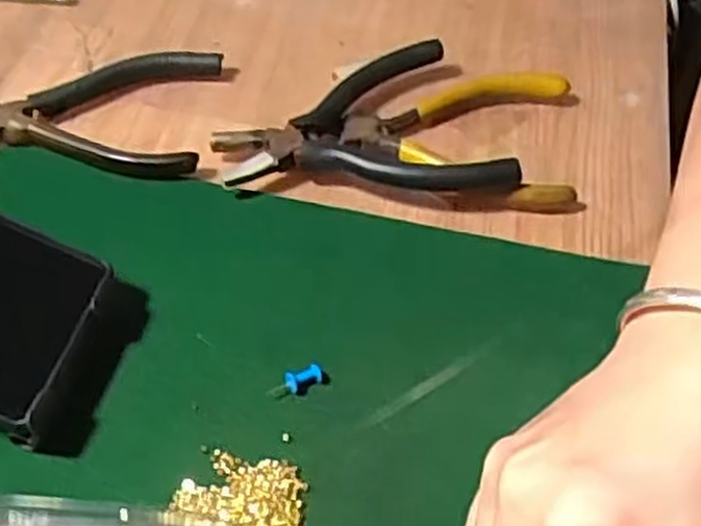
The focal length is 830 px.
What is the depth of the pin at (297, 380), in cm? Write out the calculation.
Endpoints: (268, 394), (325, 373)
Real span: about 2.3 cm
Apparent span = sqrt((325 - 268)^2 + (394 - 373)^2) = 61 px
Distance = focal length * real span / apparent span = 830 * 2.3 / 61 = 31.3 cm
